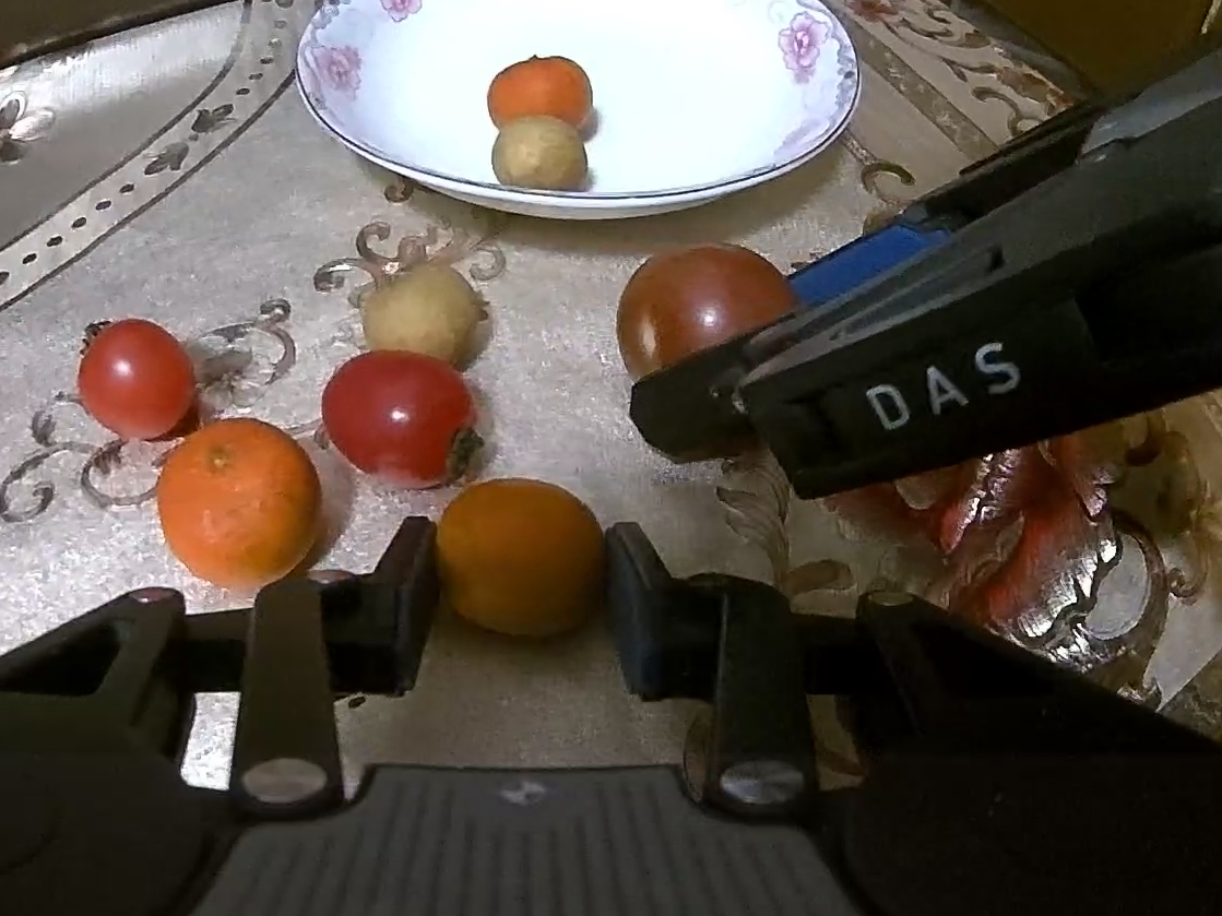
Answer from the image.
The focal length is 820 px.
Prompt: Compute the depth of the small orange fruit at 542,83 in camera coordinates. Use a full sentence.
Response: The estimated depth of the small orange fruit at 542,83 from the camera is 226 mm.

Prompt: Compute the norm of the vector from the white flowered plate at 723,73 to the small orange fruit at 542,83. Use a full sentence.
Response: The Euclidean distance from the white flowered plate at 723,73 to the small orange fruit at 542,83 measures 82 mm.

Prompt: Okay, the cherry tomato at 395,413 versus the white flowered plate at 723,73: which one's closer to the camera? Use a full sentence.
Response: Of the cherry tomato at 395,413 and the white flowered plate at 723,73, the shallower in depth is the cherry tomato.

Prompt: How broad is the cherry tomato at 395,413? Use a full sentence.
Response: Side to side, the width of the cherry tomato at 395,413 is about 32 mm.

